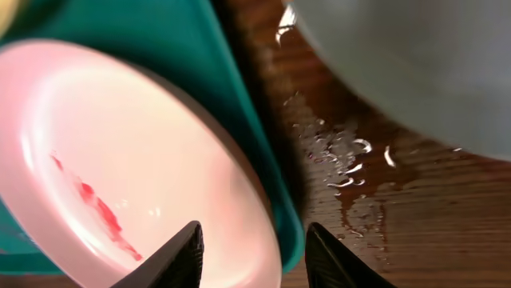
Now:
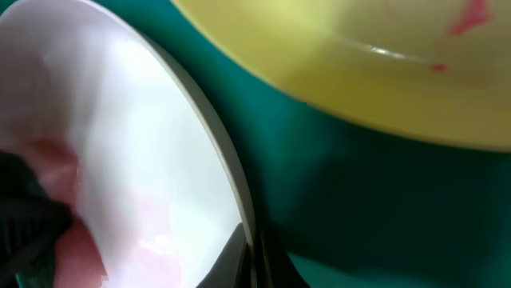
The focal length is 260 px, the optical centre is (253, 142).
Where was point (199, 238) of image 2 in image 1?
out of view
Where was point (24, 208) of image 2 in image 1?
out of view
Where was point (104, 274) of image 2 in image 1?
out of view
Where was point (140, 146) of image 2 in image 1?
out of view
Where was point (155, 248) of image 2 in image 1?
out of view
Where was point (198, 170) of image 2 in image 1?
out of view
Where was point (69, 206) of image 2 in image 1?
out of view
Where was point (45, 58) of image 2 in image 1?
out of view
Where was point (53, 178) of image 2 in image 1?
out of view
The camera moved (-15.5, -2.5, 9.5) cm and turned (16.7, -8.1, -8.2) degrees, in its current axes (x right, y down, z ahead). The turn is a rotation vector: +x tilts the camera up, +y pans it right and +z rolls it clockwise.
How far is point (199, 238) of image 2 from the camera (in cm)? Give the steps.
Match in image 1: out of view, so can't triangulate
Estimated depth ≈ 11.2 cm
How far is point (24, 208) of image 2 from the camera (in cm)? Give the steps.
Match in image 1: out of view, so can't triangulate
Estimated depth ≈ 12.7 cm
